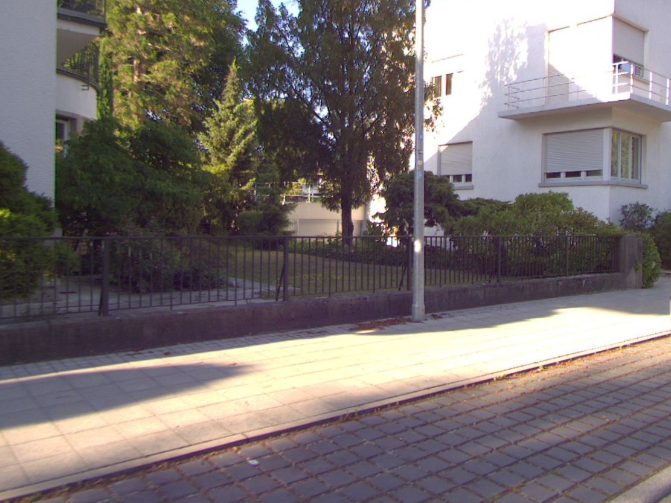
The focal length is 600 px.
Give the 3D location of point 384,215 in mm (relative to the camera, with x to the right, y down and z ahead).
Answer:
(1183, -832, 14379)

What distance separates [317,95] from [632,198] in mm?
10486

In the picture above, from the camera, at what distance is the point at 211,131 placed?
2441 centimetres

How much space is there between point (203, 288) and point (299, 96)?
756cm

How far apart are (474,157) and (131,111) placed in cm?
1687

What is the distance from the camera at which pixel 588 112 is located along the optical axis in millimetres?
18258

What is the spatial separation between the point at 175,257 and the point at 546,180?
13482 mm

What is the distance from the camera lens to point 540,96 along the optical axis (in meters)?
19.6

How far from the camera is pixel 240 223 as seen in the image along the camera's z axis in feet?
71.6

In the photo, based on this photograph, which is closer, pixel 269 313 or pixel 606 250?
pixel 269 313

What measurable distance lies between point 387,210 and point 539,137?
7998 millimetres

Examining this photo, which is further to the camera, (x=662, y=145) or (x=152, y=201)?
(x=662, y=145)

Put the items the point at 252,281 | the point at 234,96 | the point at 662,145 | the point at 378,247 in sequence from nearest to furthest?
the point at 252,281 → the point at 378,247 → the point at 662,145 → the point at 234,96

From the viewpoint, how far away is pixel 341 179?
16.2 m

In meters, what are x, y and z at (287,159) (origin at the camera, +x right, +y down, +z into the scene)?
(-1.34, -2.46, 16.67)

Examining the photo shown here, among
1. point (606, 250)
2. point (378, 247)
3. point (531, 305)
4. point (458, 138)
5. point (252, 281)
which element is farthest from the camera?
point (458, 138)

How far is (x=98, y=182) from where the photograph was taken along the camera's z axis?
9966 millimetres

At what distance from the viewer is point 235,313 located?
22.2ft

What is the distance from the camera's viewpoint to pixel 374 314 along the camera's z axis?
802 cm

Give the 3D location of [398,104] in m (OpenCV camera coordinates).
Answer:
(1.56, -3.50, 14.56)

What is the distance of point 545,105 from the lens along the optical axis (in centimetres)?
1837

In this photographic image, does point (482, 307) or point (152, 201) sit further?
point (152, 201)

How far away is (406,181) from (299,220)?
29.0ft
